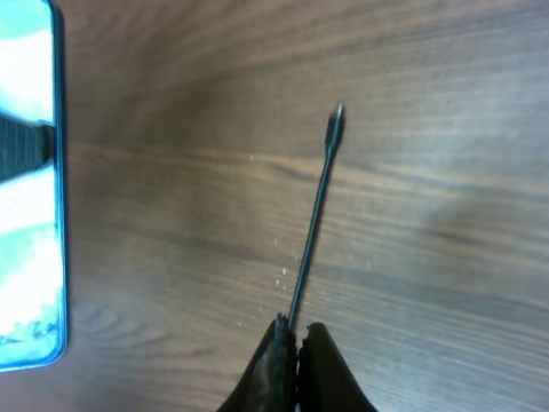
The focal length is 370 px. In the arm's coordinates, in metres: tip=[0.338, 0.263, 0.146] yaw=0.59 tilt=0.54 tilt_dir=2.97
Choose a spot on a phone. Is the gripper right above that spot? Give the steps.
Phone: at (6, 262)
Where the gripper would land: (405, 244)
Offset right in the image: about -0.133 m
Offset up in the image: about 0.008 m, ignoring height (the point only appears below the landing spot because of the viewpoint)
Image right, in the arm's axes = (cos(yaw), sin(yaw)) = (cos(0.59), sin(0.59)) = (0.831, 0.556)
Image up, in the arm's axes = (-sin(yaw), cos(yaw)) = (-0.556, 0.831)
Move = offset right * image right + offset up * image up = -0.133 * (0.831, 0.556) + 0.008 * (-0.556, 0.831) = (-0.115, -0.067) m
Target = tip + move = (0.338, 0.263) + (-0.115, -0.067) = (0.223, 0.196) m
Length of the move = sqrt((-0.115)^2 + (-0.067)^2) = 0.133 m
Lined up (within 0.02 m)? 0.133 >= 0.02, so no
